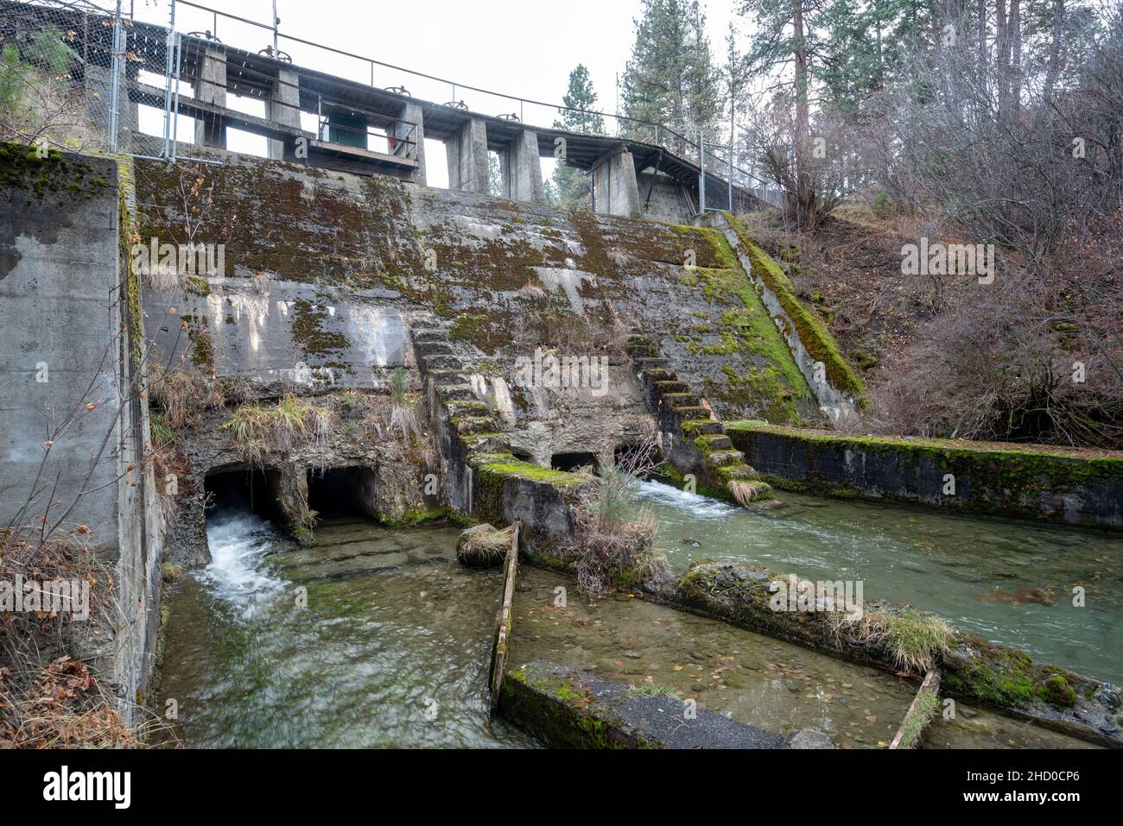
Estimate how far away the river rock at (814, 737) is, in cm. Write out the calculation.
Edges: (786, 744), (835, 744)
Real size: about 26.5 cm
Apparent size = 835 - 786 = 49 px
Focal length: about 600 px
Distance from the camera = focal length * real size / apparent size = 600 * 26.5 / 49 = 324.5 cm
